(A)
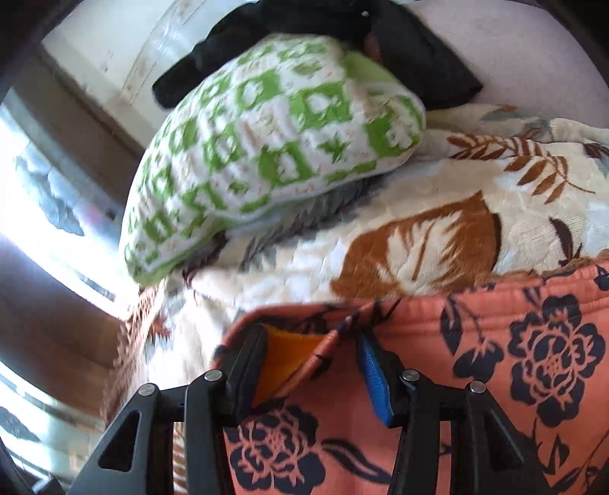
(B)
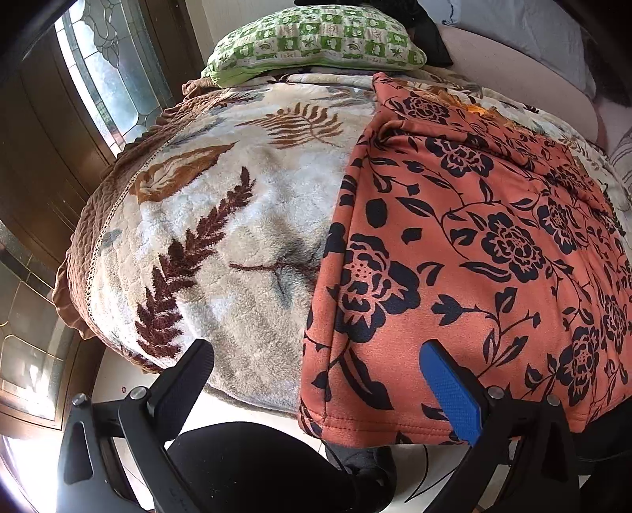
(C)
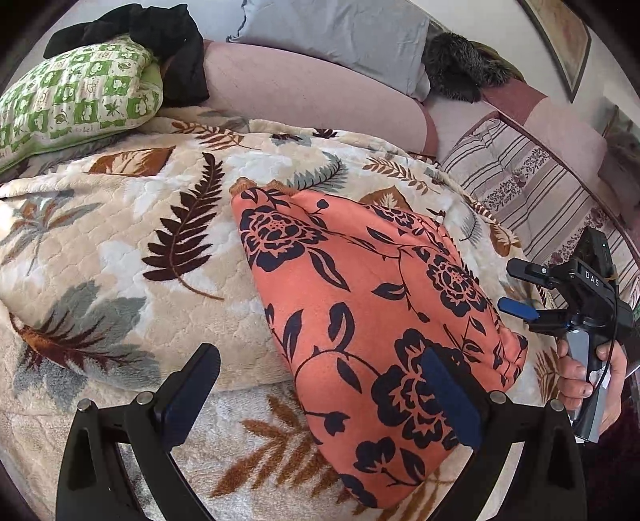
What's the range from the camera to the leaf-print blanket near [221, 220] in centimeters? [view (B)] 19.9 centimeters
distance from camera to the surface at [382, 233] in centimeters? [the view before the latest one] 16.3 centimeters
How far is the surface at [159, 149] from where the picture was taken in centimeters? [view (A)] 18.4 centimeters
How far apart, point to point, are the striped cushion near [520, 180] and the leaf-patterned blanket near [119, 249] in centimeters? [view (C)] 87.7 centimeters
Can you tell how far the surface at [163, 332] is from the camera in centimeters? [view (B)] 16.9 centimeters
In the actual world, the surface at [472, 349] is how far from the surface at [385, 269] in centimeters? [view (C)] 9.9 centimeters
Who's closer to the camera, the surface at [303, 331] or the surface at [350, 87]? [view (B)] the surface at [303, 331]
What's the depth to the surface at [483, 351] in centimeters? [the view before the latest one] 12.3 centimeters
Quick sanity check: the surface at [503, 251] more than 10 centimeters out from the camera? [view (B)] yes
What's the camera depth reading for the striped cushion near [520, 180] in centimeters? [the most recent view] 49.9 centimeters
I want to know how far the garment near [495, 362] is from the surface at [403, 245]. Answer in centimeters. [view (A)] 9.8 centimeters
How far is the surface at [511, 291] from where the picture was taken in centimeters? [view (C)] 36.5 centimeters
